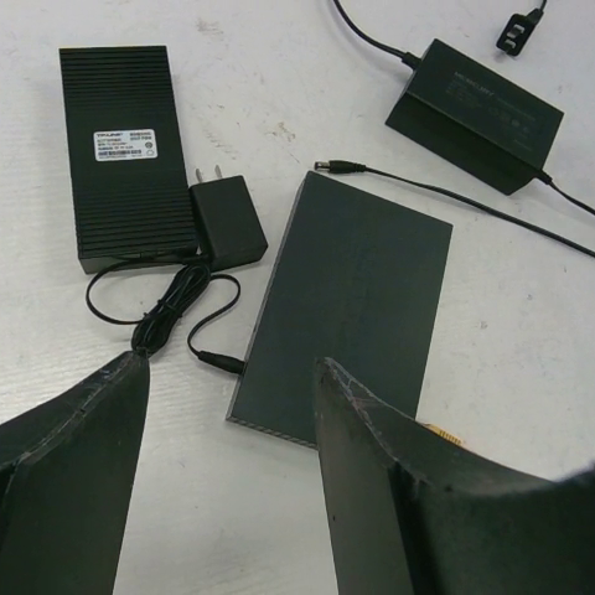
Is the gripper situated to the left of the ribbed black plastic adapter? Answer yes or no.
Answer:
No
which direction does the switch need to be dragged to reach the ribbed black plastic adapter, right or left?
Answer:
Left
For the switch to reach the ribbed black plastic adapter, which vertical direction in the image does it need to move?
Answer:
Up
